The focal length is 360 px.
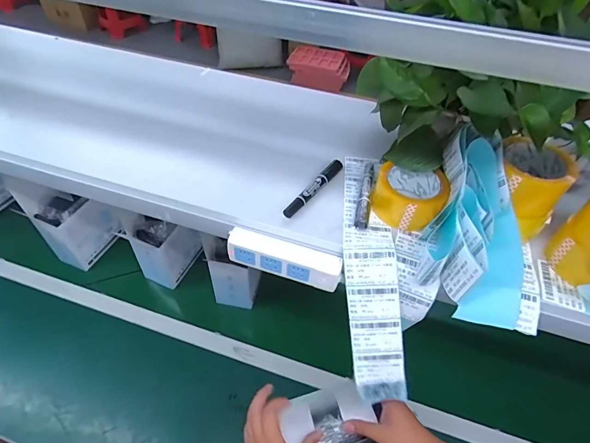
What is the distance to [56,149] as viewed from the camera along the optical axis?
71.7 cm

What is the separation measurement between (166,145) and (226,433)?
0.630 metres

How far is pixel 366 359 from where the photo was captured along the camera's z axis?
21.10 inches

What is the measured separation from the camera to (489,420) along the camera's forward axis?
1.030 metres

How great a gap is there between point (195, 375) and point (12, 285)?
1.935ft

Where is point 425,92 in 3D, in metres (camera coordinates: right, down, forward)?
(0.174, -0.172, 0.486)

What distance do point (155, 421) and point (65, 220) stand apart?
0.531m

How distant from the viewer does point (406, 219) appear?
1.701 feet

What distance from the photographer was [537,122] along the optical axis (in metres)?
0.425

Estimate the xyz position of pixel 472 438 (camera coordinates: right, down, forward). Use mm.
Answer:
(378, 461, 779)

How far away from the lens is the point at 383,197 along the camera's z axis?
1.776ft

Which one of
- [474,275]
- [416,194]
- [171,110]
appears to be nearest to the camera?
[474,275]

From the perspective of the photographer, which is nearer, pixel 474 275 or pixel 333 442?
pixel 474 275

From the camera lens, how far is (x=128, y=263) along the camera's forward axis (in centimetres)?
109.5

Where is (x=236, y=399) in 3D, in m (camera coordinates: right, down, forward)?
(-0.134, 0.402, 0.825)

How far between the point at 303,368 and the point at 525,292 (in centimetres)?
52.0

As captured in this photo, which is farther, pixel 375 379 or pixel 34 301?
pixel 34 301

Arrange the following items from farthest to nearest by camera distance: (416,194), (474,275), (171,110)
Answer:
1. (171,110)
2. (416,194)
3. (474,275)

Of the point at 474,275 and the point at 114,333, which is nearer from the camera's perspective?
the point at 474,275

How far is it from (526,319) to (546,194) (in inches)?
6.44

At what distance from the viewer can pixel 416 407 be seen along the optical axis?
0.810 metres

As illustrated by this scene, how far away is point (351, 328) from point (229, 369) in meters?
0.441

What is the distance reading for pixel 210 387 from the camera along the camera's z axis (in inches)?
32.85
